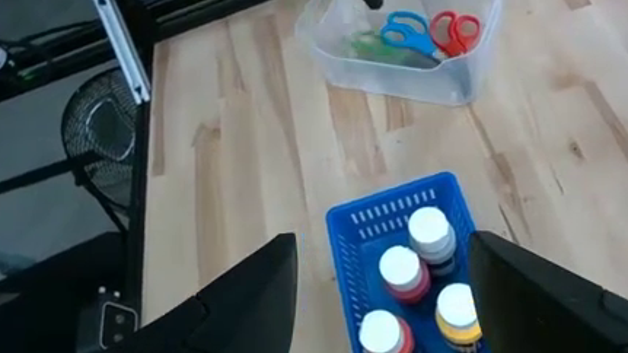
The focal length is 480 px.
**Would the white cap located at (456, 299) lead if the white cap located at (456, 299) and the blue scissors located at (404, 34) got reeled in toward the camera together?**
yes

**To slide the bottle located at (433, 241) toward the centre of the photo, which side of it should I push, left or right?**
right

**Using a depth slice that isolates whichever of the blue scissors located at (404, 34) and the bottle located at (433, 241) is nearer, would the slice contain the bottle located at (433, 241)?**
yes

